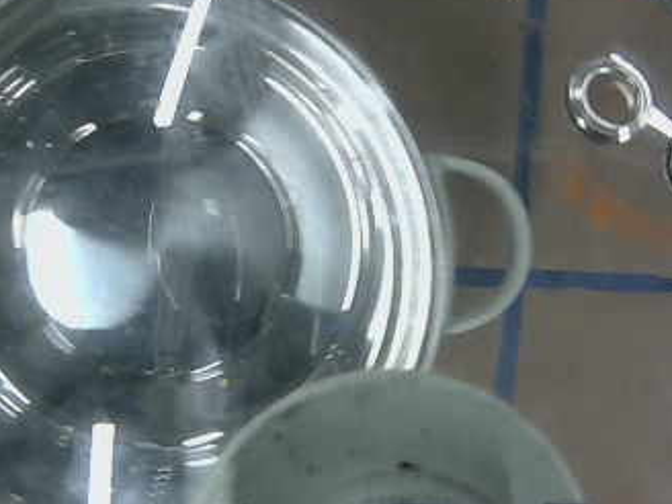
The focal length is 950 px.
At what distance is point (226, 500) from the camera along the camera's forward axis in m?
0.152

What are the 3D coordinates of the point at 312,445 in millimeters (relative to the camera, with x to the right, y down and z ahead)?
(-4, 31, 153)

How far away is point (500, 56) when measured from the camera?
465 millimetres

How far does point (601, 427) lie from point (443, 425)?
38.6cm

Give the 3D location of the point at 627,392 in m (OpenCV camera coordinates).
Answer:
(0.156, 0.075, 0.513)

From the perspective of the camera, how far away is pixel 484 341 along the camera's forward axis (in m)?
0.505

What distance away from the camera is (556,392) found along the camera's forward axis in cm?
51.1

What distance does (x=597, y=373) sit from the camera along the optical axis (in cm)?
51.1

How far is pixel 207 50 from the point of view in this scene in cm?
23.1

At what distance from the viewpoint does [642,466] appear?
0.520 meters

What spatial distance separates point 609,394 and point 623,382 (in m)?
0.010

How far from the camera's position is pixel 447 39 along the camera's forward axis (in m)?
0.455

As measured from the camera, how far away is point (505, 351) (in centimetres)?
50.6

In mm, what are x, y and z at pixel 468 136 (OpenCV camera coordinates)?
(66, -58, 478)
